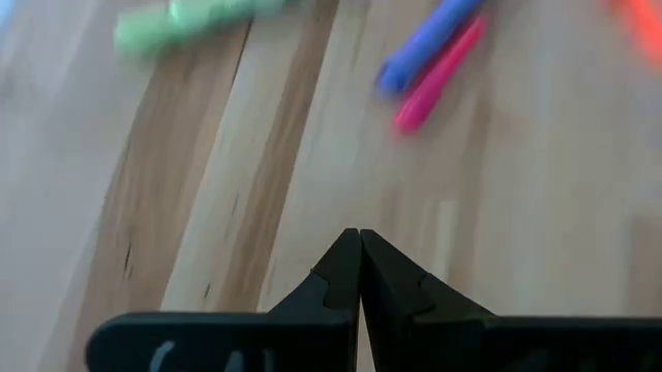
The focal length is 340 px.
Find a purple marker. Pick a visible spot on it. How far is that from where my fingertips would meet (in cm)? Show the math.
Where the fingertips would meet: at (364, 247), depth ~ 11.0 cm
Purple marker: at (410, 60), depth ~ 17.5 cm
Forward = object depth - fingertip depth = 17.5 - 11.0 = 6.5 cm
Right of the fingertips ~ 3.0 cm
Down from the fingertips ~ -8.7 cm
Total distance = sqrt(forward**2 + right**2 + down**2) = sqrt(6.5**2 + 3.0**2 + (-8.7)**2) = 11.3 cm
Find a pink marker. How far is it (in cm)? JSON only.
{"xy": [417, 109], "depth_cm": 17.6}
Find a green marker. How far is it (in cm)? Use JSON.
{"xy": [157, 26], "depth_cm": 17.1}
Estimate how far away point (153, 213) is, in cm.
16.5
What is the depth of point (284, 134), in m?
0.178
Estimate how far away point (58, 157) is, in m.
0.168
